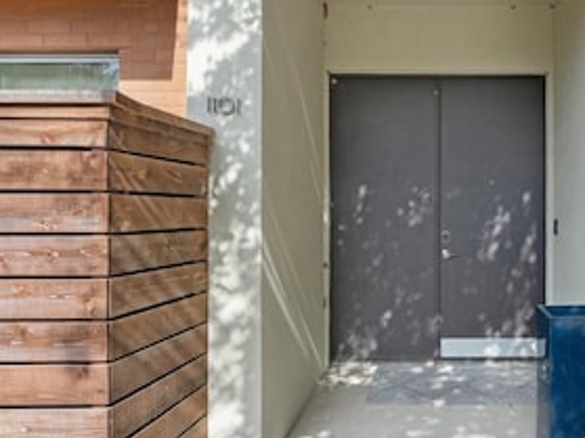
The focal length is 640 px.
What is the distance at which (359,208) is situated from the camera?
580 cm

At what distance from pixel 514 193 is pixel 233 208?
9.78ft

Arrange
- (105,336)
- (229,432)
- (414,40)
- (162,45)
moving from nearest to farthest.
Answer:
(105,336) < (229,432) < (162,45) < (414,40)

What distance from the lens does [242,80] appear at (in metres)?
3.66

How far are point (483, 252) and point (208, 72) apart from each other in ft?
10.1

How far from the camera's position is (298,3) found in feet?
15.4

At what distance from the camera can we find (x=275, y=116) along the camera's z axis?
399cm

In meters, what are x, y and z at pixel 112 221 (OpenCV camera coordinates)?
(-0.67, 0.01, 2.74)

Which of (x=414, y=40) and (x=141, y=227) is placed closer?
(x=141, y=227)

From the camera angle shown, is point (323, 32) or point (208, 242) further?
point (323, 32)

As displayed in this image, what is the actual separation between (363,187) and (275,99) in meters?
2.00

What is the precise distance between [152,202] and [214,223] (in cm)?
66

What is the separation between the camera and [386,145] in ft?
18.9

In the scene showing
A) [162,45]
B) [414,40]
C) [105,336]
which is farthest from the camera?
[414,40]

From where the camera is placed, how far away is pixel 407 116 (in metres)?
5.73

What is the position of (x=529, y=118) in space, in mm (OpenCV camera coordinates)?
(2142, -916, 5515)

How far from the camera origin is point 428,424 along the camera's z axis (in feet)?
13.8

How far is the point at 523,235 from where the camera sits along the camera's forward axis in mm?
5523

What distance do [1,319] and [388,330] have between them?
3647 mm

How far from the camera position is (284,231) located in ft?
14.0

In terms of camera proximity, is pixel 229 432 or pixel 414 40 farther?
pixel 414 40

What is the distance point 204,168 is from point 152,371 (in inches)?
43.9

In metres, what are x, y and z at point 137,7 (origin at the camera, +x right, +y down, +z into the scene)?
(-0.93, -1.35, 4.38)
